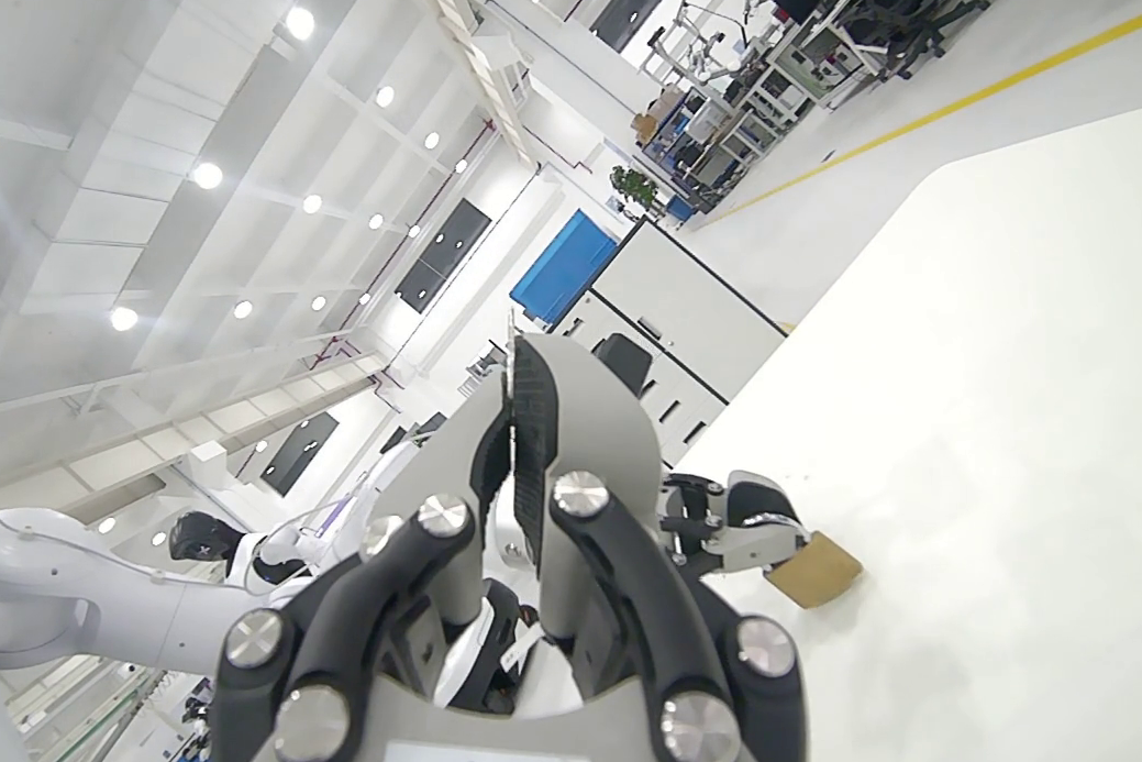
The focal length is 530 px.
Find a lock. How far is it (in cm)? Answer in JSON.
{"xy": [813, 570], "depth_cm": 31.5}
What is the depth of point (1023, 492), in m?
0.252
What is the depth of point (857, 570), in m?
0.314
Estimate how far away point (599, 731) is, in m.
0.066
